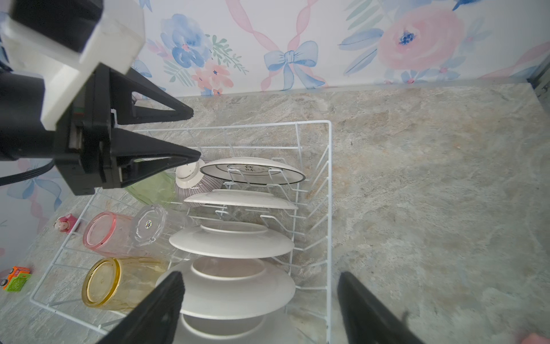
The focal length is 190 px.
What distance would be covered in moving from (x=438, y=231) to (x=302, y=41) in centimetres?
45.1

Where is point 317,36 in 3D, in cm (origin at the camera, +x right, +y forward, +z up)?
(13.4, 44.9, 29.5)

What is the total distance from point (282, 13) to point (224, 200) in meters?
0.427

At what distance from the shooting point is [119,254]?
1.111 ft

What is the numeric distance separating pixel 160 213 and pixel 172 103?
19.0 cm

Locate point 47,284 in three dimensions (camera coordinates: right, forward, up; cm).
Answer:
(-49.4, 44.7, -24.7)

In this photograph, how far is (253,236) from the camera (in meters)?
0.243

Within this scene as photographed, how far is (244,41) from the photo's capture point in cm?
50.4

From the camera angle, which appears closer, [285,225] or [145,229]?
[145,229]

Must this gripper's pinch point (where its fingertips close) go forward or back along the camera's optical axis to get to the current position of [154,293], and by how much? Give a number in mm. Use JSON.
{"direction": "back", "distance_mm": 19}

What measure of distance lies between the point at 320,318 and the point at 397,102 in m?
0.436

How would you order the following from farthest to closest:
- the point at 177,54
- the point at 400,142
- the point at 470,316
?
the point at 177,54 → the point at 400,142 → the point at 470,316

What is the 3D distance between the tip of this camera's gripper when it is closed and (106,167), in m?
0.145

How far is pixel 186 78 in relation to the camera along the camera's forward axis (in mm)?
654

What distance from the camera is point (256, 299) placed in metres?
0.199

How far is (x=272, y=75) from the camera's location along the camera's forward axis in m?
0.557

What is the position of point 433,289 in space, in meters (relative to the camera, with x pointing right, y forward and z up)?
(0.238, 0.264, -0.151)

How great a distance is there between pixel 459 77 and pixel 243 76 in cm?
53.1

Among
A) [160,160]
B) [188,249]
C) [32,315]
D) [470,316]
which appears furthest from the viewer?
[32,315]

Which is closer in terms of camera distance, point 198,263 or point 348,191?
point 198,263

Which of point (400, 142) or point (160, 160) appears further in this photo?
point (400, 142)

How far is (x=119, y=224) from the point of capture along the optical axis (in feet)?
1.111

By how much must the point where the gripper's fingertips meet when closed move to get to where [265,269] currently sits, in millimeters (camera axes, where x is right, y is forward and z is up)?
(8, 159, -70)

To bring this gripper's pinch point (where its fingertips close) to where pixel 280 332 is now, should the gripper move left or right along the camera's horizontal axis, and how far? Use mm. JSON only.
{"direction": "right", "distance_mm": 23}

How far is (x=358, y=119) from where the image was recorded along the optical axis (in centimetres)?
43.7

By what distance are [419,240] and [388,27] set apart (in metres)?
0.394

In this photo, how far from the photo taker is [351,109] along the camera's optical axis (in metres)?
0.458
